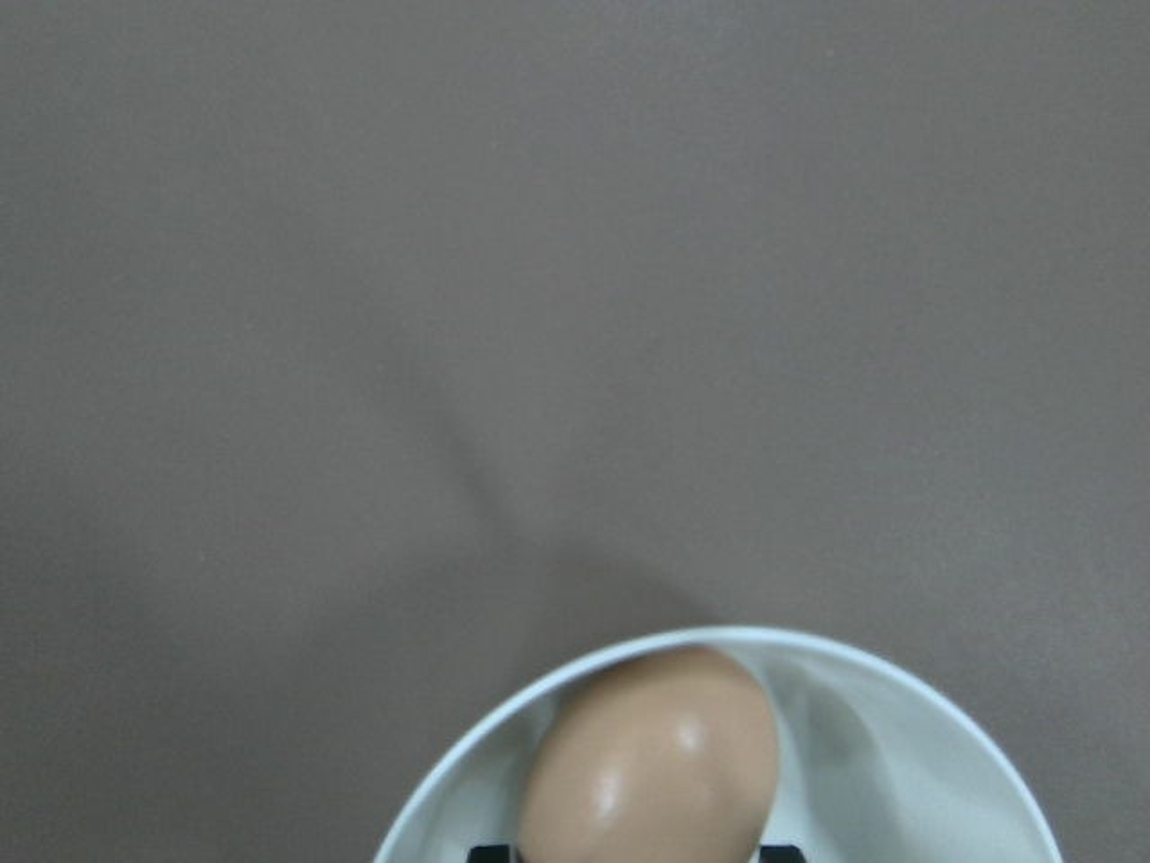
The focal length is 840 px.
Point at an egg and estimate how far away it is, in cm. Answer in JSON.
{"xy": [651, 754], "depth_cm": 14.7}
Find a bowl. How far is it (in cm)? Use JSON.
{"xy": [897, 721], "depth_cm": 17.1}
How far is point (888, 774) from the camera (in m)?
0.17
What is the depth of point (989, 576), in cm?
18.7
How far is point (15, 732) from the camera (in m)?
0.17
